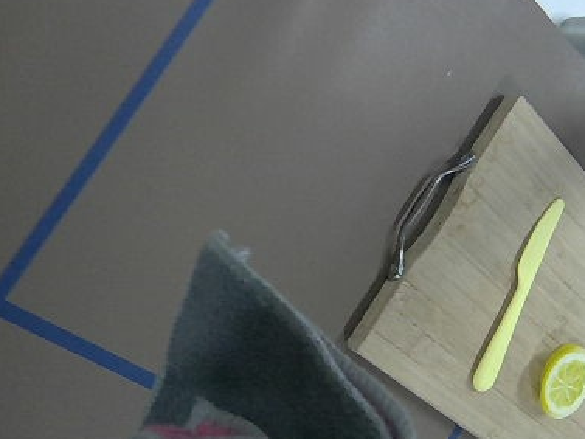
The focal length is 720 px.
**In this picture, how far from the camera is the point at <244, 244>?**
0.49 metres

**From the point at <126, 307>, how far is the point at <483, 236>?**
0.29 metres

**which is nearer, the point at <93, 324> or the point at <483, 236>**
The point at <93, 324>

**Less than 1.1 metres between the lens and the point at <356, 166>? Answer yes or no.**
Yes

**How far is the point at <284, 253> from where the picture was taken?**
0.51 metres

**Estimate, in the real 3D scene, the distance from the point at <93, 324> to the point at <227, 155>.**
0.14 metres

